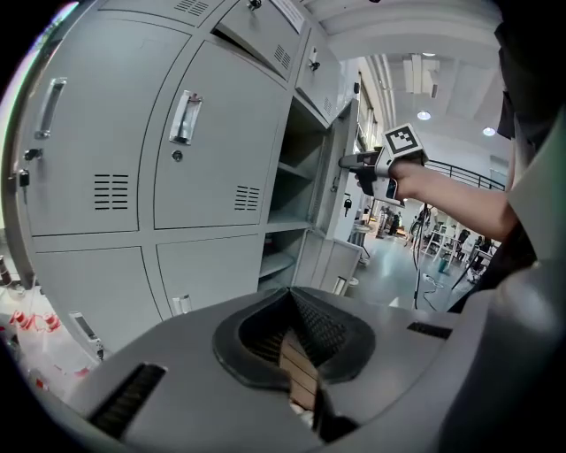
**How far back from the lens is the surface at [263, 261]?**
64.5 centimeters

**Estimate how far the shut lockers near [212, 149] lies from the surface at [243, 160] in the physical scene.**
7.7 centimeters

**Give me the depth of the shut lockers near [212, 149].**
23.6 centimeters

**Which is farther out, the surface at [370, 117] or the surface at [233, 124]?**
the surface at [370, 117]

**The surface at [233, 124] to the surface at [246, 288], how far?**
48.4 centimeters

